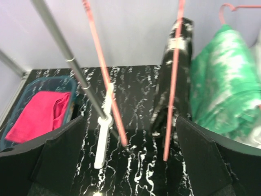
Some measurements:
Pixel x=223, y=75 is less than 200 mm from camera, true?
no
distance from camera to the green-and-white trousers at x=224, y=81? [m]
Estimated at 0.320 m.
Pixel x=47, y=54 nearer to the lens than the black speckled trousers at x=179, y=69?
no
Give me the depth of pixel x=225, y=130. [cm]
35.0 cm from the camera.
